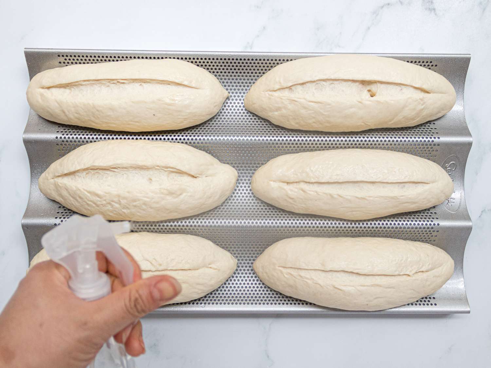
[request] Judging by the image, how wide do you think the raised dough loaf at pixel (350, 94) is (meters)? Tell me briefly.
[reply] Just about 0.069 m.
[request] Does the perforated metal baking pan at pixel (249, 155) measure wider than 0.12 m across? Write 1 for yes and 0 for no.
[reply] 1
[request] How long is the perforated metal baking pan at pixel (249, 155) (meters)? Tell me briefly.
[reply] 0.426 m end to end.
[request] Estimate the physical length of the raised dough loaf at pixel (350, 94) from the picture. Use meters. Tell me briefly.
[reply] Approximately 0.192 m.
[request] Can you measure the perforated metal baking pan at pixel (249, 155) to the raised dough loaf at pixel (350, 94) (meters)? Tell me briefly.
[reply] About 0.110 m.
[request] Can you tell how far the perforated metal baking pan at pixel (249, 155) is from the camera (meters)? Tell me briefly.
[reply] 0.432 m.
